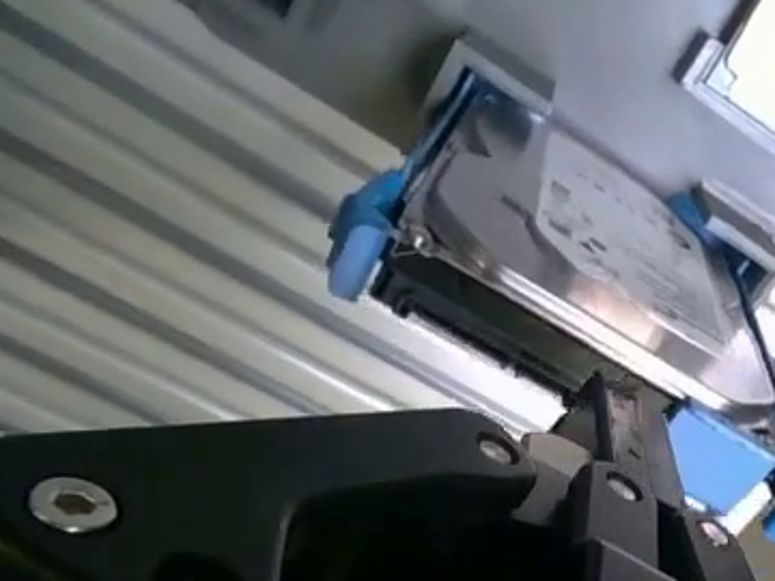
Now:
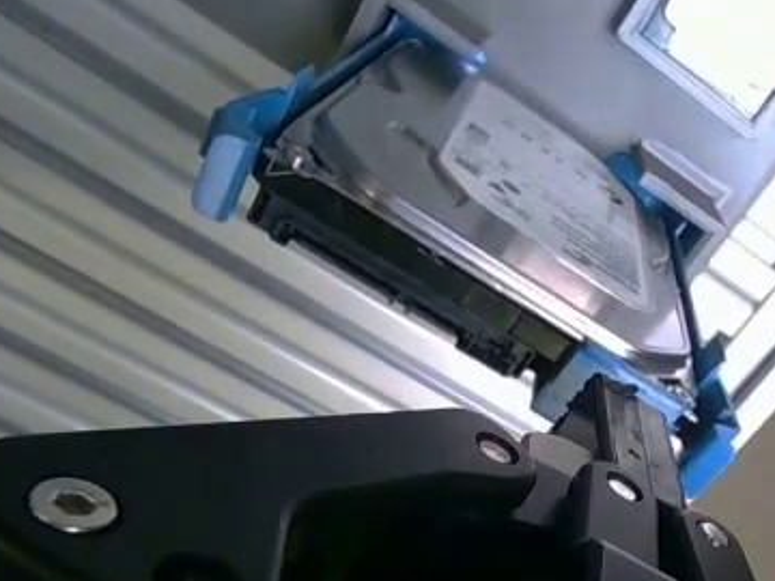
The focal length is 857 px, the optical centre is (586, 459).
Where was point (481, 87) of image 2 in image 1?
[551, 138]
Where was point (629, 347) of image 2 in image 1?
[723, 400]
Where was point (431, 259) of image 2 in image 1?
[541, 325]
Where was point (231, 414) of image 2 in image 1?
hidden
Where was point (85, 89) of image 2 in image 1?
[170, 148]
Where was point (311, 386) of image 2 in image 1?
hidden
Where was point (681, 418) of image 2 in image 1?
out of view
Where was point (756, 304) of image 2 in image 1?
out of view
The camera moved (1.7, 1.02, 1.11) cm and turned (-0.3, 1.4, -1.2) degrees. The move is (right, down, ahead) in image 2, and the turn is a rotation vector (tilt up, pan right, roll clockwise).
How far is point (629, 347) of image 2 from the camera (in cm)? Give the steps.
In image 1: (723, 400)
Lens distortion: small
Without the rotation = (723, 400) rotated by (0.3, -1.4, 1.2) degrees = (703, 398)
Disparity in x = 703 − 629 = 74 px
Pixels from centre = 703 − 586 = 117 px
Depth = (focal length × move right − pixels from centre × move ahead) / disparity = (857 × 1.7 − 117 × 1.11) / 74 = (1456.9 − 129.87) / 74 = 1327.03 / 74 = 17.9 cm
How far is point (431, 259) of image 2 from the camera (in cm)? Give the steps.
In image 1: (541, 325)
Lens distortion: small
Without the rotation = (541, 325) rotated by (0.3, -1.4, 1.2) degrees = (523, 319)
Disparity in x = 523 − 431 = 92 px
Pixels from centre = 523 − 586 = -63 px
Depth = (focal length × move right − pixels from centre × move ahead) / disparity = (857 × 1.7 − (-63) × 1.11) / 92 = (1456.9 − (-69.93)) / 92 = 1526.83 / 92 = 16.6 cm
